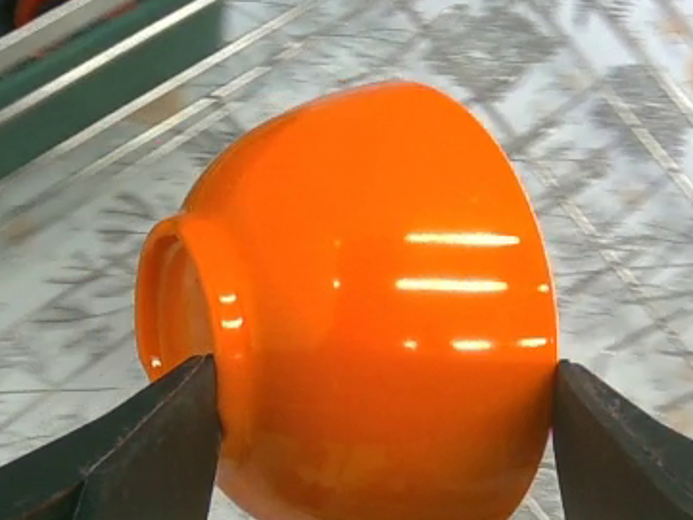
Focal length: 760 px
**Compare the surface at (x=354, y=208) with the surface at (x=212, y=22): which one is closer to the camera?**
the surface at (x=354, y=208)

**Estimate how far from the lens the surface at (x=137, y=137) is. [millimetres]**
Roughly 370 mm from the viewpoint.

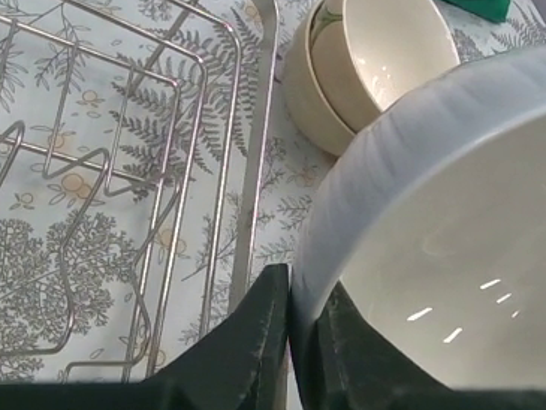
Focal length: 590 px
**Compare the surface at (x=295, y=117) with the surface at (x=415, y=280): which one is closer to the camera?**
the surface at (x=415, y=280)

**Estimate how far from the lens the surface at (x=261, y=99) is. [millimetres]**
Roughly 263 mm from the viewpoint.

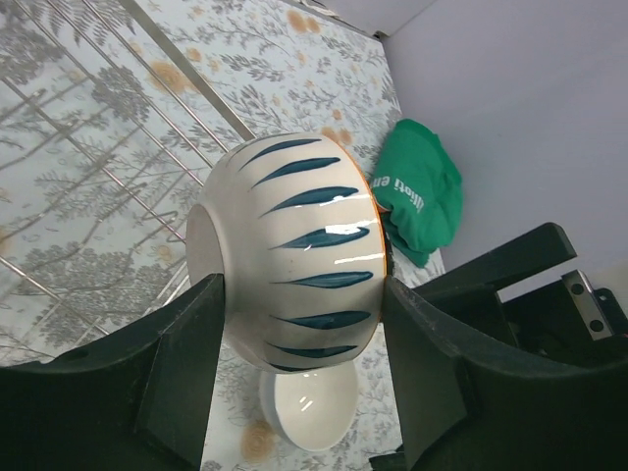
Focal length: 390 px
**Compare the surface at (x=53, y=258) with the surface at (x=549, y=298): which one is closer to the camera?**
the surface at (x=549, y=298)

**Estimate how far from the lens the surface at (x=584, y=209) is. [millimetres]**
Roughly 616 mm from the viewpoint.

